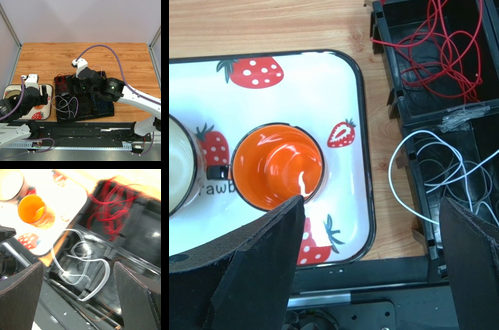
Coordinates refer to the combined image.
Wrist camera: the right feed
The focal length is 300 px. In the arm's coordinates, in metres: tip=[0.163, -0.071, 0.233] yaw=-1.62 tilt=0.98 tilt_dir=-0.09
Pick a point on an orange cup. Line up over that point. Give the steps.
Orange cup: pixel (275, 165)
Where the gripper would land: (363, 201)
Offset right in the picture ≈ -0.106 m
Offset up in the picture ≈ 0.042 m
Picture right, in the arm's axes = (cos(yaw), sin(yaw)) = (cos(-1.62), sin(-1.62)) = (-0.049, -0.999)
Picture up, in the arm's axes = (-sin(yaw), cos(yaw)) = (0.999, -0.049)
Move = offset right × picture right + offset up × picture up = -0.106 × (-0.049, -0.999) + 0.042 × (0.999, -0.049) = (0.047, 0.104) m
Goal = tip + move = (0.163, -0.071) + (0.047, 0.104) = (0.210, 0.033) m
Distance to move = √(0.047² + 0.104²) = 0.114 m
Lined up already (within 0.02 m)? 0.114 ≥ 0.02, so no
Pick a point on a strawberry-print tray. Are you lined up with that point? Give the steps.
Strawberry-print tray: pixel (303, 103)
Where the gripper would land: (363, 201)
Offset right in the picture ≈ -0.078 m
Offset up in the picture ≈ 0.123 m
Picture right, in the arm's axes = (cos(yaw), sin(yaw)) = (cos(-1.62), sin(-1.62)) = (-0.049, -0.999)
Picture up, in the arm's axes = (-sin(yaw), cos(yaw)) = (0.999, -0.049)
Move = offset right × picture right + offset up × picture up = -0.078 × (-0.049, -0.999) + 0.123 × (0.999, -0.049) = (0.127, 0.072) m
Goal = tip + move = (0.163, -0.071) + (0.127, 0.072) = (0.290, 0.001) m
Distance to move = √(0.127² + 0.072²) = 0.146 m
Lined up (within 0.02 m)? 0.146 ≥ 0.02, so no
